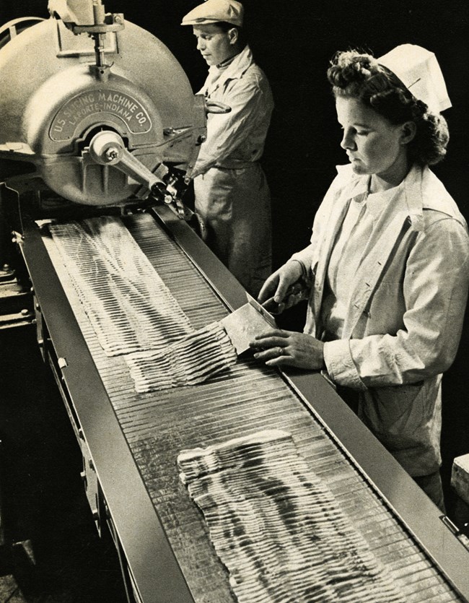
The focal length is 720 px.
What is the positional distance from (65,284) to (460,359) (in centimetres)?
200

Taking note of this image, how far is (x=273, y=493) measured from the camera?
1556 millimetres

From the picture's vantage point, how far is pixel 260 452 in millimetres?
1661

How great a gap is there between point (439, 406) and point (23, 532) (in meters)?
1.55

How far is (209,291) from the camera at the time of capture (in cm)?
238

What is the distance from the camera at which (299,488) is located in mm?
1565

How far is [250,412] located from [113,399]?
0.35 m

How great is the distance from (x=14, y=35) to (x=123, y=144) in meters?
0.58

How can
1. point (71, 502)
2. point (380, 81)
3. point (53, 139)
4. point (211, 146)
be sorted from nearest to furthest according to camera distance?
point (380, 81)
point (53, 139)
point (71, 502)
point (211, 146)

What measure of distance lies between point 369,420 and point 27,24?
181 centimetres

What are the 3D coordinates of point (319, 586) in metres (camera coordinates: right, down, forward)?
(0.16, 0.53, 1.35)

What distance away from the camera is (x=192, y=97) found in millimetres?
2486

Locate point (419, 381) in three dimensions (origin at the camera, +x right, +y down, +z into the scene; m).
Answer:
(0.53, 0.23, 2.07)

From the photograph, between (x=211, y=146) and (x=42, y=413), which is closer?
(x=42, y=413)

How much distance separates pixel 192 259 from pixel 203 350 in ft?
1.97

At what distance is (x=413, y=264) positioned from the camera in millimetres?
1947

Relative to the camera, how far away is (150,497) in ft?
5.00

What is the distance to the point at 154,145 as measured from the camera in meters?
2.41

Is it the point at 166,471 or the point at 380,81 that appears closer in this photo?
the point at 166,471

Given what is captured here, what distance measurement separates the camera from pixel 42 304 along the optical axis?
7.23 feet

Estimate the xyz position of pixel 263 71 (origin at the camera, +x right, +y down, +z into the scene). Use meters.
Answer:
(0.16, -1.26, 3.96)

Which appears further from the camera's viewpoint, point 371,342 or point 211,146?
point 211,146

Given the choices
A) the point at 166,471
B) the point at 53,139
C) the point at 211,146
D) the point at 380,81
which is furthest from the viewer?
the point at 211,146
